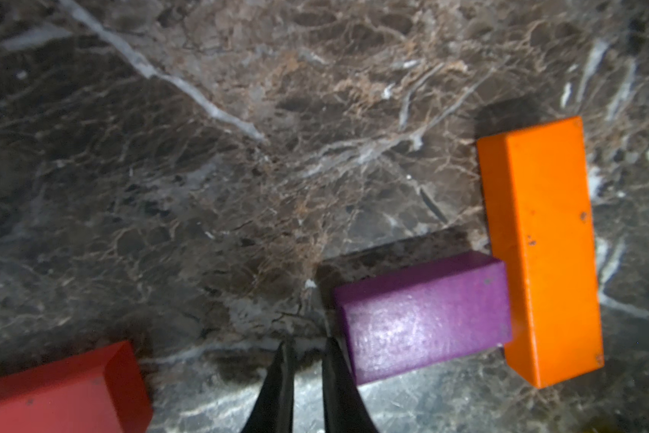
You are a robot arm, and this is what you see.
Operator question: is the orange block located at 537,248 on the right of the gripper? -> yes
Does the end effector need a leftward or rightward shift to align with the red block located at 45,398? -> left
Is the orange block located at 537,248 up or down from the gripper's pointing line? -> up
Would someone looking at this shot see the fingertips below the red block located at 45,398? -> no
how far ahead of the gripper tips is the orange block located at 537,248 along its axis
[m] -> 0.01 metres
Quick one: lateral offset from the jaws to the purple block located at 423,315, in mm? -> right 40 millimetres
